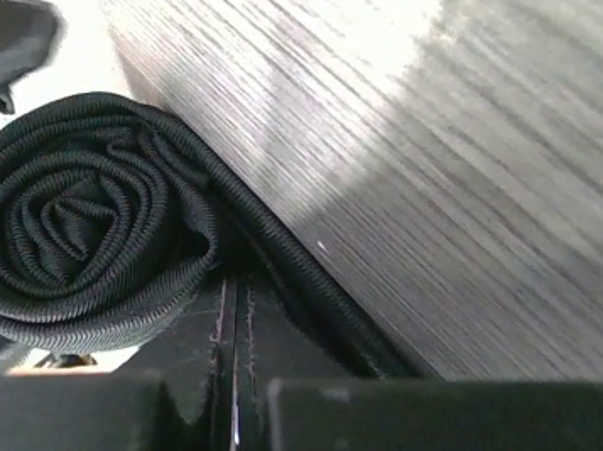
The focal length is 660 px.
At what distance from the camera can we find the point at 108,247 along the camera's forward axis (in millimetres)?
121

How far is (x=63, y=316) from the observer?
0.12m

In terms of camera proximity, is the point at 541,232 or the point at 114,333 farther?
the point at 114,333

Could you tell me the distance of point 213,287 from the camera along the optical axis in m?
0.12

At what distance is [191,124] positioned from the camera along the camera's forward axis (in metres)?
0.13

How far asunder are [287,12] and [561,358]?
0.05 meters

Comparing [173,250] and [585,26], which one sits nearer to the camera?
[585,26]

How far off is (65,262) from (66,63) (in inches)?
3.31

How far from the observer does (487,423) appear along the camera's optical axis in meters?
0.04

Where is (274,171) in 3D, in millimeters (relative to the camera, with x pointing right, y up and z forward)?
(-5, 9, 108)

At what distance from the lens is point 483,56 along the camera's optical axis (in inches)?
2.09

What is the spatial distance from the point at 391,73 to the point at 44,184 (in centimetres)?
8.5

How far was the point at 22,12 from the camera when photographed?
12.4 centimetres

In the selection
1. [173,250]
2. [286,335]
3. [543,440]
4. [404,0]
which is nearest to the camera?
[543,440]

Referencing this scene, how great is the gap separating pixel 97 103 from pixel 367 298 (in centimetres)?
6.6

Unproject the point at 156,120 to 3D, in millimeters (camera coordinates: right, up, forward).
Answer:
(-28, 20, 127)

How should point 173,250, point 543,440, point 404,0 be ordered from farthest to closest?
point 173,250 > point 404,0 > point 543,440

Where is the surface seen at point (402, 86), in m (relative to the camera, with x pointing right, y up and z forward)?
(0.010, 0.013, 0.065)

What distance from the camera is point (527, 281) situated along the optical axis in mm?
70

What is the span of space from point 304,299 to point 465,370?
33 mm

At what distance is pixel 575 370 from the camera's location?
0.244ft

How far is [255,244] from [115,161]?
32 mm

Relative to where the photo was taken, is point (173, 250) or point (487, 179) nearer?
point (487, 179)
